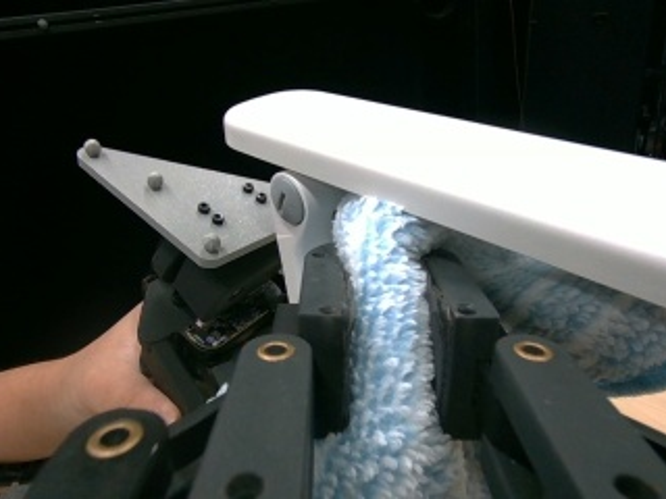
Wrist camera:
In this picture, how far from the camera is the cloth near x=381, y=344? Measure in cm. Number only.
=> 8.5
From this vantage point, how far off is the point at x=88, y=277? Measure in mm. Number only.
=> 1153
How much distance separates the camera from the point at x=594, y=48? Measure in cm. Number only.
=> 153.7
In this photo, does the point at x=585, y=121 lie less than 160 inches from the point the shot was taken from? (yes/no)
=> yes
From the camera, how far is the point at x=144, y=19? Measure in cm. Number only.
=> 105.4
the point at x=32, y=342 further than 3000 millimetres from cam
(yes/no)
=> no
